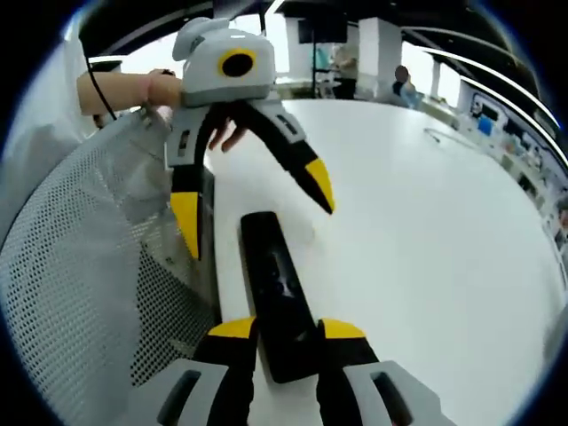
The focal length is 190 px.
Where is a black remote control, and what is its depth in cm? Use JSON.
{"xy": [287, 326], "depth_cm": 10.9}
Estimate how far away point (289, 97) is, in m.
2.266
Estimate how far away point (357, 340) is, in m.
0.075
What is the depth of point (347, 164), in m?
0.274
